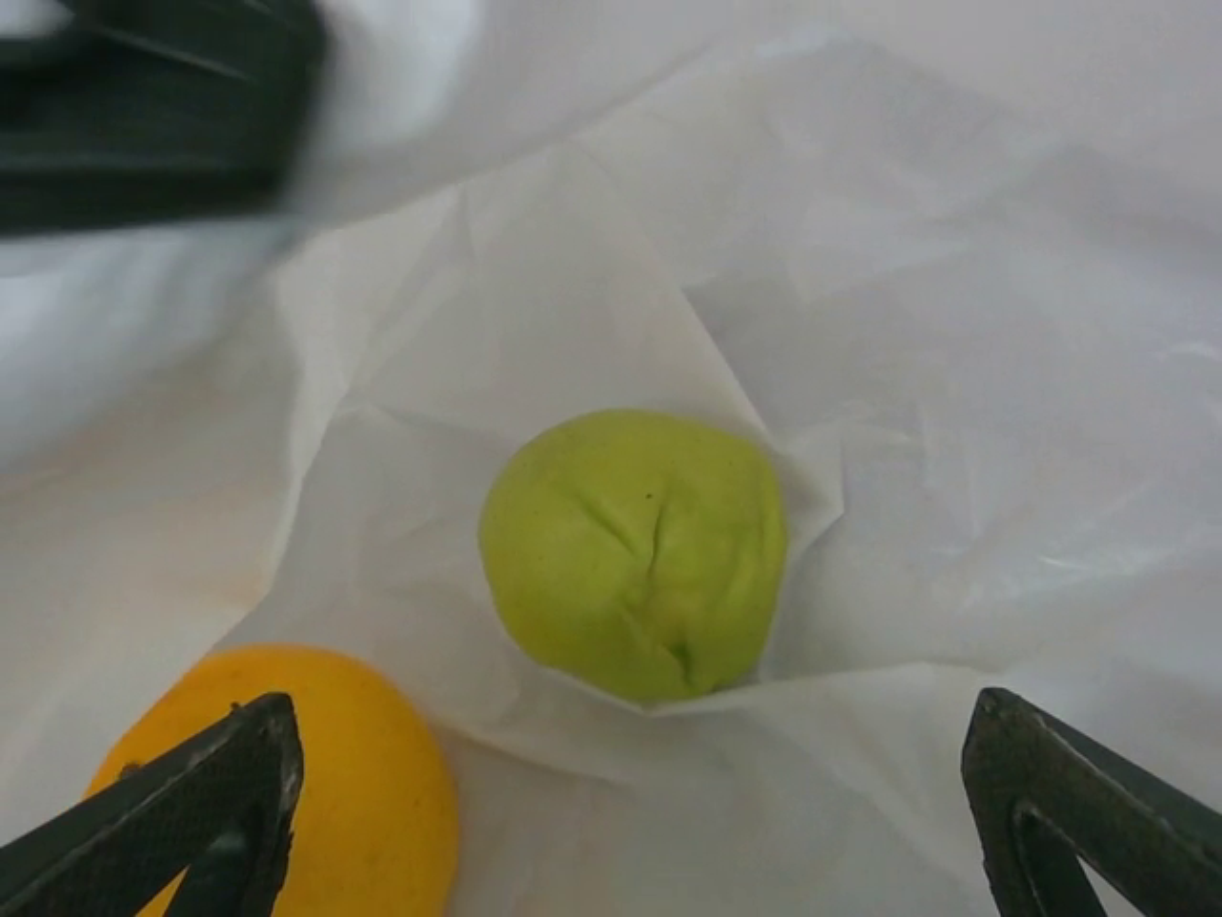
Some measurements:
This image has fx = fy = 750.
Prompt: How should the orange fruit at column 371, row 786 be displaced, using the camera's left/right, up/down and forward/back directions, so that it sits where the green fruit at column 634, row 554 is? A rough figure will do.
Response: right: 5 cm; up: 4 cm; forward: 1 cm

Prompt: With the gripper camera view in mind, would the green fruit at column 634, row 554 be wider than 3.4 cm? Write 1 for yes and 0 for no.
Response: 1

